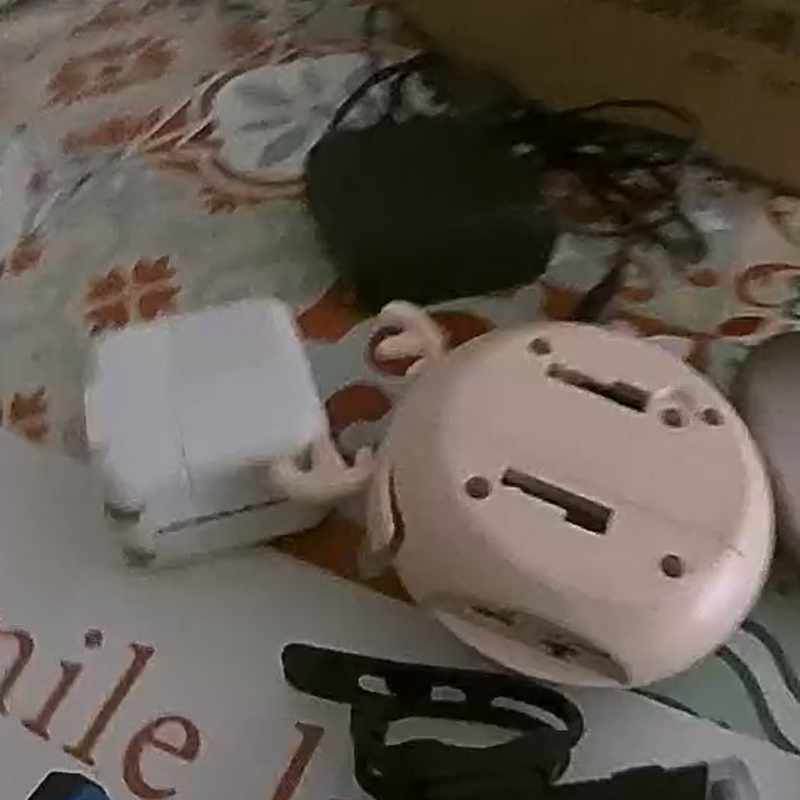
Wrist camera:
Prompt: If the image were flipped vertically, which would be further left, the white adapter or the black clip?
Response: the white adapter

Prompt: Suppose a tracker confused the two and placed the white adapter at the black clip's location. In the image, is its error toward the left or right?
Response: right

